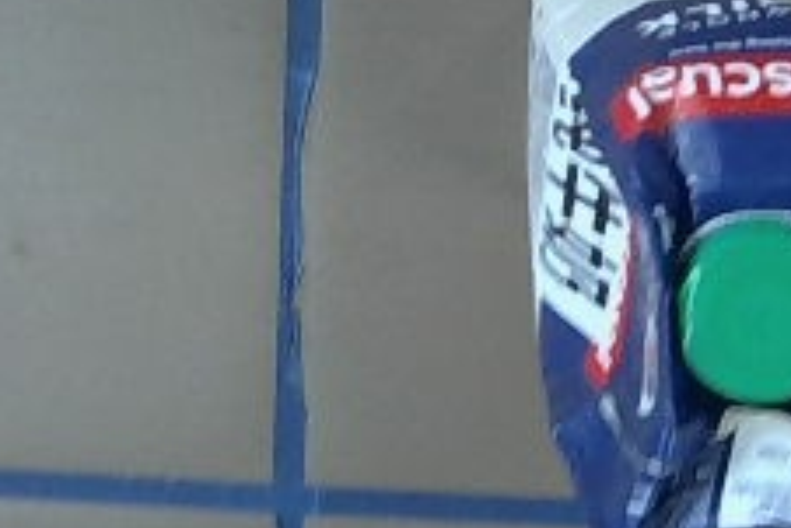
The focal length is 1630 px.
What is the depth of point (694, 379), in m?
0.291
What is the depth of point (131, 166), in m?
0.477
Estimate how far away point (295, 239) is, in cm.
48.3
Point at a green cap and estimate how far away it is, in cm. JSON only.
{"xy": [782, 323], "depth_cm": 28.5}
